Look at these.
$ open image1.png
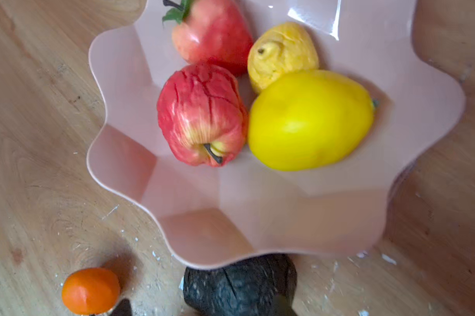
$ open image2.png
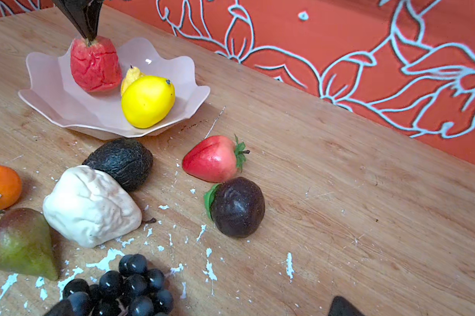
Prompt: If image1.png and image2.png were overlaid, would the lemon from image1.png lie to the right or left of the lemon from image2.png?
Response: Right

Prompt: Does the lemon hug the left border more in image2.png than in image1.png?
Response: Yes

